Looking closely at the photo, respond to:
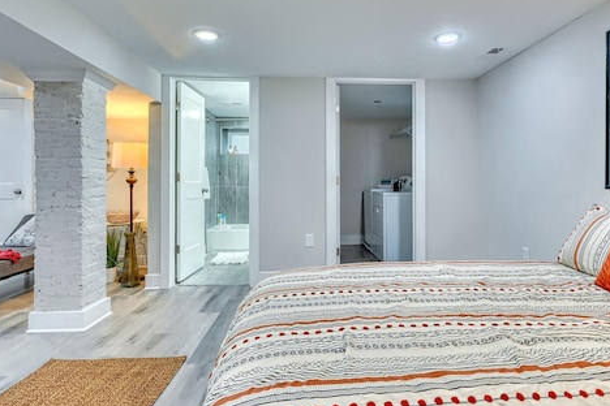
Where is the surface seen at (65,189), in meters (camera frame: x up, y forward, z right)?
(0.11, 2.82, -1.79)

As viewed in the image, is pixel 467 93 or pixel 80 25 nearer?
pixel 80 25

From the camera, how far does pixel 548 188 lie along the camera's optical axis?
2.70 meters

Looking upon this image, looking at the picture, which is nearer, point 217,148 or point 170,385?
point 170,385

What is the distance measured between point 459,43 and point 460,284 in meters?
2.06

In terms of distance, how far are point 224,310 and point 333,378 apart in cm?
249

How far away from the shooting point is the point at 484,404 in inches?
32.9

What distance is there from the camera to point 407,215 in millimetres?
4717

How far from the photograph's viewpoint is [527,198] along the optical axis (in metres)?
2.99

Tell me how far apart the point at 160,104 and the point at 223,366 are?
11.2 feet

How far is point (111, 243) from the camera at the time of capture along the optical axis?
13.6 feet

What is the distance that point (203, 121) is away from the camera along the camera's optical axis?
4852 mm

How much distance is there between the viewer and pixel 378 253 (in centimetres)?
518

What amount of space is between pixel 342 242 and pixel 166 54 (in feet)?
14.2

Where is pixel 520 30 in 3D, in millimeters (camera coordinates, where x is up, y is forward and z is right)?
(1277, 2531, 1596)

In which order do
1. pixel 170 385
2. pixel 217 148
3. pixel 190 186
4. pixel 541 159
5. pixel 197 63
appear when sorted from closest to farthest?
pixel 170 385
pixel 541 159
pixel 197 63
pixel 190 186
pixel 217 148

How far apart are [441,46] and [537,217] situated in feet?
5.22

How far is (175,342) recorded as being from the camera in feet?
8.57

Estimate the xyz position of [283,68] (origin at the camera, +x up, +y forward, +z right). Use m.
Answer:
(1.33, 3.51, -0.21)

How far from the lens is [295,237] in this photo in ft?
12.9

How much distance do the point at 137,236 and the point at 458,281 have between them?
3.93 metres

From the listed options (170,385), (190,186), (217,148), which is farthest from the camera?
(217,148)

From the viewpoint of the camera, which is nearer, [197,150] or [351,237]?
[197,150]
